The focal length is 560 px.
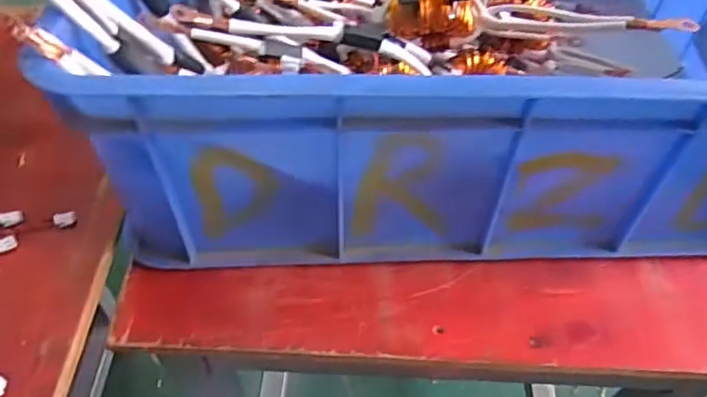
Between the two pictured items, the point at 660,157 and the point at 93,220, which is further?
the point at 93,220

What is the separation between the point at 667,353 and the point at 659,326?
0.071 ft

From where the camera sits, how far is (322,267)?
1.552 feet

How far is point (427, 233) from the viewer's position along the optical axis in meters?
0.458

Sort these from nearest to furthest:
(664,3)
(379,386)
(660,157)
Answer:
1. (660,157)
2. (664,3)
3. (379,386)

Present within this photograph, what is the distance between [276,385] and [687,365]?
1.873 ft

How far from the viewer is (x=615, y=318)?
0.448m

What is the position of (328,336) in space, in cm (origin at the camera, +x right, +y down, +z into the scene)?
(-1.7, 10.3, 44.1)

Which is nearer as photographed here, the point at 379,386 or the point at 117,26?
the point at 117,26

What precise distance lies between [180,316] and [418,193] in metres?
0.207

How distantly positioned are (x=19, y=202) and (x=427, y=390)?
777 mm

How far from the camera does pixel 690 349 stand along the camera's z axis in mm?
443

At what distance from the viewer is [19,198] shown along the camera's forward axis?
1.620 ft

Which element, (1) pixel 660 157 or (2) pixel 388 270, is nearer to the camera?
(1) pixel 660 157

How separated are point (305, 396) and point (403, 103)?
2.707 feet

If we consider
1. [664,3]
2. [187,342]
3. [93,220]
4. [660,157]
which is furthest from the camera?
[664,3]

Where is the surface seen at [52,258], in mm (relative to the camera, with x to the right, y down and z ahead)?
(-233, 45, 464)

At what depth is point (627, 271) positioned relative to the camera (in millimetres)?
480

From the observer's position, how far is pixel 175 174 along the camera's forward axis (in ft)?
1.293

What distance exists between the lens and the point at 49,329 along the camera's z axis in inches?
16.89

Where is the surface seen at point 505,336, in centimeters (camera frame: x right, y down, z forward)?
(12.0, 10.6, 44.0)

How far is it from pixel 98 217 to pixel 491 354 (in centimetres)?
33.5

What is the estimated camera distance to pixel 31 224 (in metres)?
0.478
